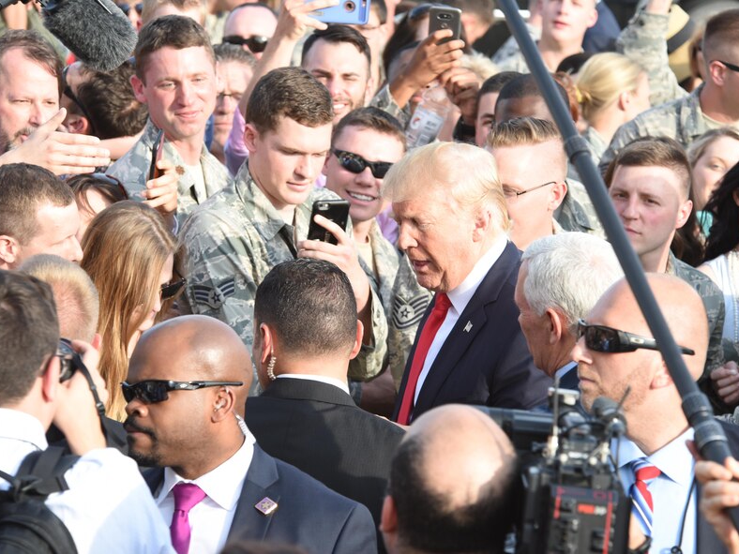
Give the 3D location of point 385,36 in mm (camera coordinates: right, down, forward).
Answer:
(143, -2102, 20734)

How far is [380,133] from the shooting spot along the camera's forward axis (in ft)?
42.5

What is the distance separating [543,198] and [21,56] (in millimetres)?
2933

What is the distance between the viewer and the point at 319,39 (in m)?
15.7

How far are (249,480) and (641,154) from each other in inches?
237

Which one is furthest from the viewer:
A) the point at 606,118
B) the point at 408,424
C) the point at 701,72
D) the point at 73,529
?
the point at 701,72

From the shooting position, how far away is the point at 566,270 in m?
8.65

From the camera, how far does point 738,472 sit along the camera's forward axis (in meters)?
5.31

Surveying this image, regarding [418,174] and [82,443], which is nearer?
[82,443]

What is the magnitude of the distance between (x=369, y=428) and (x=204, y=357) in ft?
3.30

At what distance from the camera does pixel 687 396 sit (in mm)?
5150

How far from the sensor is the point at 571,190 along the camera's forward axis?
13.9 metres

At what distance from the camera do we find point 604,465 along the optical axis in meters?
5.12

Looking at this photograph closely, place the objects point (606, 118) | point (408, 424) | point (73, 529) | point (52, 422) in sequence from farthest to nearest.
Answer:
point (606, 118) > point (408, 424) > point (52, 422) > point (73, 529)

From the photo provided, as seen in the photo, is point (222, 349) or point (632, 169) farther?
point (632, 169)

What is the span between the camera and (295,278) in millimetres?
8493

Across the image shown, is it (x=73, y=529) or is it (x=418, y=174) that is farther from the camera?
(x=418, y=174)

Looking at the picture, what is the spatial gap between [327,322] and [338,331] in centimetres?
5

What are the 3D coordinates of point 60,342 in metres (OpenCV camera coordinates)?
(-0.91, 0.19, 6.98)

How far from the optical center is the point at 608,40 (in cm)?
2210

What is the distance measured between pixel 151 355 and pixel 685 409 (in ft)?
8.36

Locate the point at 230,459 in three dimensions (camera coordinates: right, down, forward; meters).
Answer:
(-0.43, 0.56, 7.31)

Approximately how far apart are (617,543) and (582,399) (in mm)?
2409
